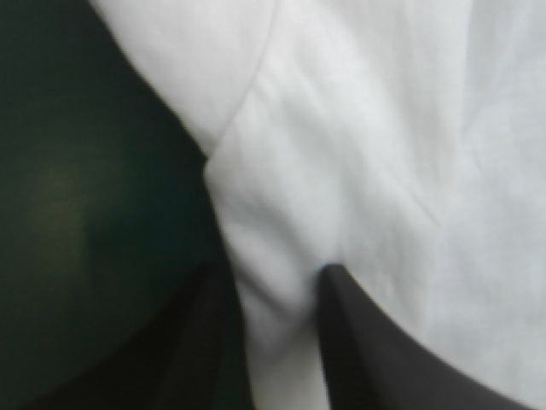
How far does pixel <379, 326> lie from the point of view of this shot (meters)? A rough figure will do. 0.08 m
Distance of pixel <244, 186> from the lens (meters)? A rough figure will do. 0.10 m
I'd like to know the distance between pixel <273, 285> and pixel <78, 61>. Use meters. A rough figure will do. 0.07 m
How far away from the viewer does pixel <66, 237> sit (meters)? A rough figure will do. 0.11 m
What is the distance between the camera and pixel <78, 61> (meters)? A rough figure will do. 0.10 m
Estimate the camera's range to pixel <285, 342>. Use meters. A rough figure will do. 0.12 m
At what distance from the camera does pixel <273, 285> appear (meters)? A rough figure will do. 0.11 m
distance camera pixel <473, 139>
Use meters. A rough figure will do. 0.11 m
